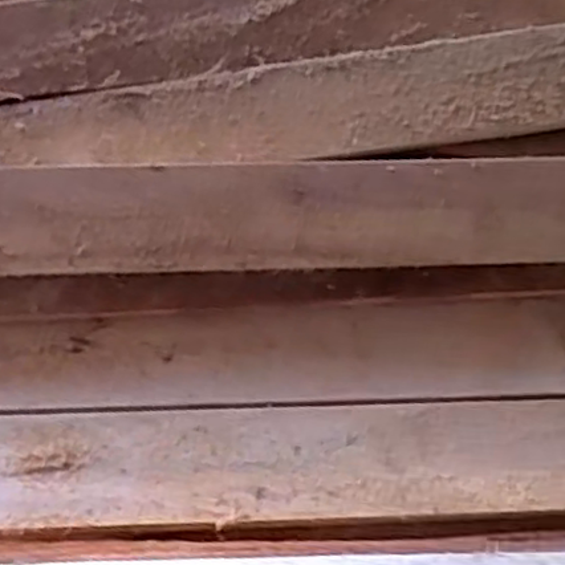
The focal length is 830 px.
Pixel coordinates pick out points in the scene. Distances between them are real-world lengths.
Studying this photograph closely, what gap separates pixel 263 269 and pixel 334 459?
0.377ft

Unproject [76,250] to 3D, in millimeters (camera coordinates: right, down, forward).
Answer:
(-119, -19, 479)

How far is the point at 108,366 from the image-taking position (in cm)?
49.5

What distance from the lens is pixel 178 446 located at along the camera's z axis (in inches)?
18.52

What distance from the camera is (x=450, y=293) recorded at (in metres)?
0.509

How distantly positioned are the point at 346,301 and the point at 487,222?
0.097 m

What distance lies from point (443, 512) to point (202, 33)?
12.54 inches

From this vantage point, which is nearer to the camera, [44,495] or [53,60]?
[44,495]

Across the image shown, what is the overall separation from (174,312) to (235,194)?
81mm

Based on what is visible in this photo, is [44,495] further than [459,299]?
No

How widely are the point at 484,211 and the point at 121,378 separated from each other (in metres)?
0.235

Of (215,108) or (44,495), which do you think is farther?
(215,108)

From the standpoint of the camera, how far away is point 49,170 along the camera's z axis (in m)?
0.482

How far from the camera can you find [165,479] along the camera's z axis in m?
0.462

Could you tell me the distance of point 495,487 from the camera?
46.2cm

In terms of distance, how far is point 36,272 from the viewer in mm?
485

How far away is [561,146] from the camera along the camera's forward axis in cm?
50.0

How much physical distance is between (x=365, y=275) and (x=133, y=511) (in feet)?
0.610

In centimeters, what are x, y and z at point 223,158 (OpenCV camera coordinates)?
(-3.5, -7.5, 49.4)

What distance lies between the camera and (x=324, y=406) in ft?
1.589

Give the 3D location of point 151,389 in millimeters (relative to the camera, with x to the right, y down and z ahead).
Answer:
(-75, 61, 486)
